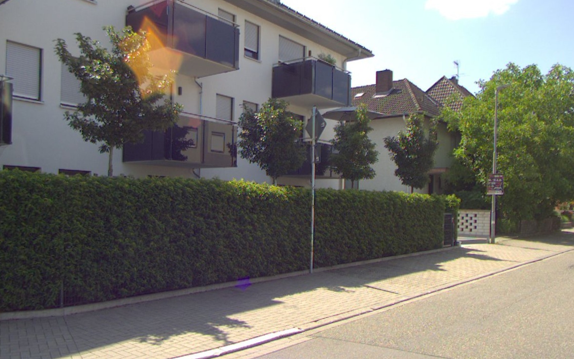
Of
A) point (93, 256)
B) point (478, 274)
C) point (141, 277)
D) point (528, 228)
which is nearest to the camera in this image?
point (93, 256)

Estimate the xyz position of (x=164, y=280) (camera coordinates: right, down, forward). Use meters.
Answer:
(-2.10, 1.66, 8.31)

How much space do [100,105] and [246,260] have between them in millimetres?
3972

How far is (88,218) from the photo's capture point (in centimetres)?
706

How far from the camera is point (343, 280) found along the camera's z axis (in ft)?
33.8

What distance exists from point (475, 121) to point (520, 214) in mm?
5992

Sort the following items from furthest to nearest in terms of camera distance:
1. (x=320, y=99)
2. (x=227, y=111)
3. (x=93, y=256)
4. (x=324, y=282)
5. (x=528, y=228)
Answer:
1. (x=528, y=228)
2. (x=320, y=99)
3. (x=227, y=111)
4. (x=324, y=282)
5. (x=93, y=256)

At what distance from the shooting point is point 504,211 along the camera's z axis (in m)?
28.5

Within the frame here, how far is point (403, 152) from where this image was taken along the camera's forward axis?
19.1 metres

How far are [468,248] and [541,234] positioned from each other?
37.2ft

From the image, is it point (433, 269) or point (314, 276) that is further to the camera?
point (433, 269)

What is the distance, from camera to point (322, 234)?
12.3 metres

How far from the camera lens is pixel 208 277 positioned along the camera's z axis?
933 cm

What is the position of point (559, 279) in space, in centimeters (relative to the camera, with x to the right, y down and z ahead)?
(564, 204, 1132)

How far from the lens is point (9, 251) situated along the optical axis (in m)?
6.32

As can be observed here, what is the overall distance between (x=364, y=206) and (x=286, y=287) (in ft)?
17.3

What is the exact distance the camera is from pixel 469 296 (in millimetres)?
9102

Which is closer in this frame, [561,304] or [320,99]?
[561,304]

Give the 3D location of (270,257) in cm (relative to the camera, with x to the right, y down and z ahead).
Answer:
(-37, 159, 1056)

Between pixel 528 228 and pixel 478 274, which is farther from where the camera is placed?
pixel 528 228

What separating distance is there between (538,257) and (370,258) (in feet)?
19.7

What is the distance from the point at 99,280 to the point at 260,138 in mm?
5998

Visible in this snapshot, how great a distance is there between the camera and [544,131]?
27922 mm
